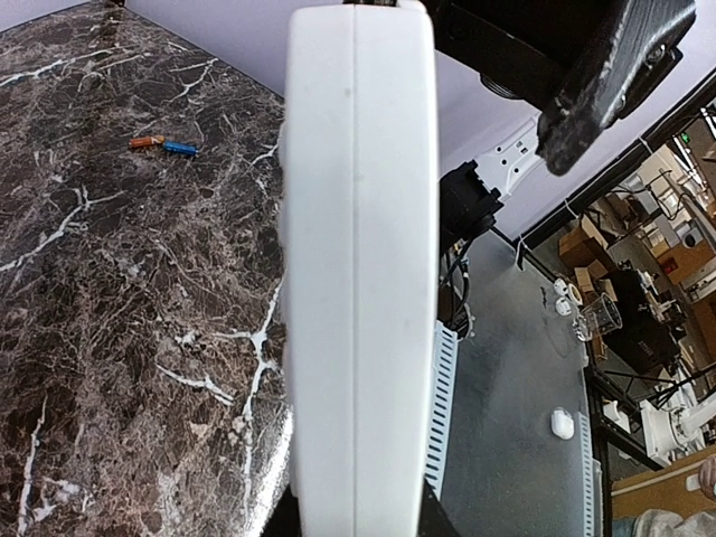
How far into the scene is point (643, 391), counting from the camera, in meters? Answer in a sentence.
Point (643, 391) appears at a camera distance of 2.82 meters.
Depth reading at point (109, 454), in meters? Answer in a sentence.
The distance between the camera and point (109, 454) comes out to 0.22 meters.
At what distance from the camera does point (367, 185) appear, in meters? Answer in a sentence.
The estimated depth of point (367, 185) from the camera is 0.05 meters.
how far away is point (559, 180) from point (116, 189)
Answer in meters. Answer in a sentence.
The straight-line distance between point (116, 189) and point (559, 180) is 0.73 meters.
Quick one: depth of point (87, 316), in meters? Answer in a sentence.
Point (87, 316) is at a depth of 0.26 meters.
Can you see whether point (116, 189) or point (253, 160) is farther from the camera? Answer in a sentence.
Comparing how far point (116, 189) and point (253, 160) are from the camera, the farther is point (253, 160).
